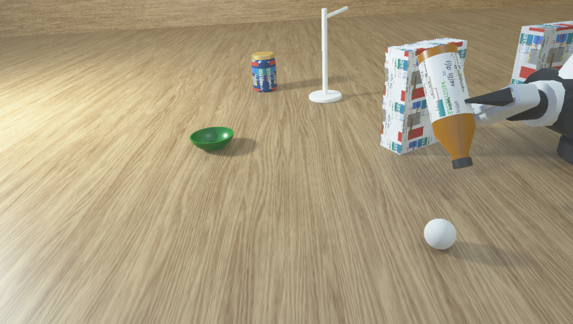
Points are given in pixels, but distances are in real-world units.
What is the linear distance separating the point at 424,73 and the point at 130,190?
0.58m

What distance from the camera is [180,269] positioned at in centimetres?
54.5

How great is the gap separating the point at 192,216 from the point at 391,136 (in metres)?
0.45

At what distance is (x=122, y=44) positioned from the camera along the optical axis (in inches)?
95.81

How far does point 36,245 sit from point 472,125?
712mm

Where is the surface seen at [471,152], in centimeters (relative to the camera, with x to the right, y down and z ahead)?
(39.1, -2.1, 82.3)

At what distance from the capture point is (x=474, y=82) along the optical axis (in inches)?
50.55

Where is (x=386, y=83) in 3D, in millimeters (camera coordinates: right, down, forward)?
(207, -163, 808)

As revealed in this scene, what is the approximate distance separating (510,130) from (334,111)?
43.5 cm

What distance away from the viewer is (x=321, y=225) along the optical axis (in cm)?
62.1

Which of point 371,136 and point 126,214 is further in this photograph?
point 371,136

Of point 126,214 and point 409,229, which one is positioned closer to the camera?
point 409,229

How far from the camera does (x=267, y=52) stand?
1.30 metres

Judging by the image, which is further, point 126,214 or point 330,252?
point 126,214

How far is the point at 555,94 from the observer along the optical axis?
66.8 centimetres

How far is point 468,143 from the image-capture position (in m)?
0.62

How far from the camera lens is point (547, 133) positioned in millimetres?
887
